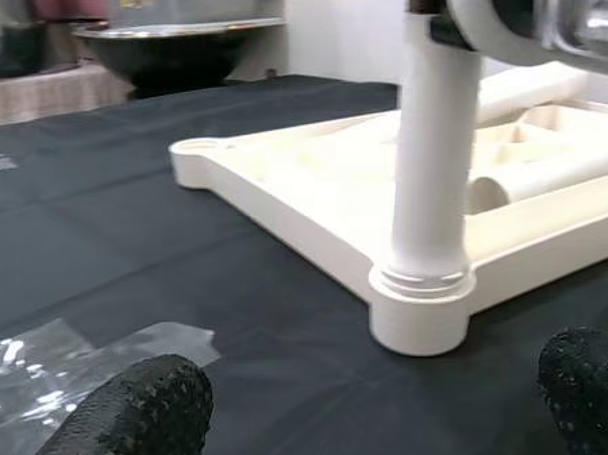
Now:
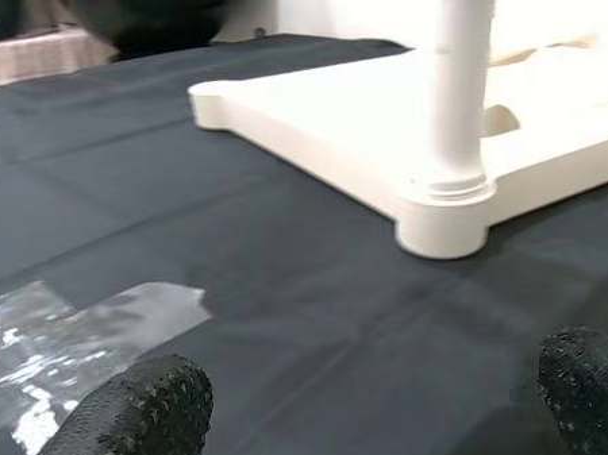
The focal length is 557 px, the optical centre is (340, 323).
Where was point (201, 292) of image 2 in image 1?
[211, 333]
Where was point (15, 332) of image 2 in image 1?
[38, 368]
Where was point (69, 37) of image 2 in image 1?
[89, 73]
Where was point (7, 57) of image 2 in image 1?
[30, 91]
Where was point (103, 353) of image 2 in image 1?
hidden
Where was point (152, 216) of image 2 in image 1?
[165, 258]
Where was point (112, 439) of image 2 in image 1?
on the gripper
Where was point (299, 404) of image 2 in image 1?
[298, 443]
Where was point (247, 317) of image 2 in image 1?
[253, 359]
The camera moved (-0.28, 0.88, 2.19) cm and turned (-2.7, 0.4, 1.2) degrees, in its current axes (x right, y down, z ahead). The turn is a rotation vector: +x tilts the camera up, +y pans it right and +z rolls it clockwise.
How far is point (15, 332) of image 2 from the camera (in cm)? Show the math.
Same point in image 1: (38, 368)
Lens distortion: small
Corrected for the turn = (38, 368) rotated by (2.7, -0.4, -1.2) degrees = (35, 348)
Shift in x = 35 - 15 = 20 px
Pixels from centre = 35 - 340 = -305 px
Depth = (focal length * move right - pixels from centre * move ahead) / shift = (557 * (-0.28) - (-305) * 2.19) / 20 = (-155.96 - (-667.95)) / 20 = 511.99 / 20 = 25.6 cm
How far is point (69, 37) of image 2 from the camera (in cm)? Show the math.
Same point in image 1: (89, 73)
Lens distortion: small
Corrected for the turn = (89, 73) rotated by (2.7, -0.4, -1.2) degrees = (73, 45)
Shift in y = 45 - 37 = 8 px, too small to triangulate
Depth by eye ~ 119.8 cm
